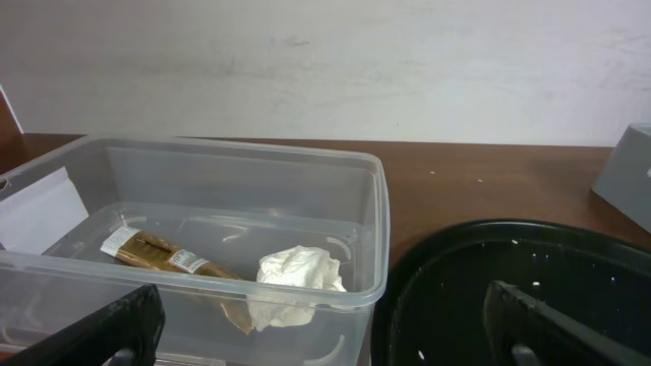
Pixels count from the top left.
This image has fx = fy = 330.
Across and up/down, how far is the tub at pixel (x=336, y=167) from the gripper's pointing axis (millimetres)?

10 mm right; 60 mm down

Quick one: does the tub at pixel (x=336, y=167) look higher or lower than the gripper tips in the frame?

Higher

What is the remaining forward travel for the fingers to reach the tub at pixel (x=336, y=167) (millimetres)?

Roughly 237 mm

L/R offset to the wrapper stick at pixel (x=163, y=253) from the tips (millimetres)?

153 mm left

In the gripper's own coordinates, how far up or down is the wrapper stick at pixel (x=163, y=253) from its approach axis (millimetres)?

122 mm down

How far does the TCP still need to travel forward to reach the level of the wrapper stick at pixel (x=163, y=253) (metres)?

Roughly 0.177 m

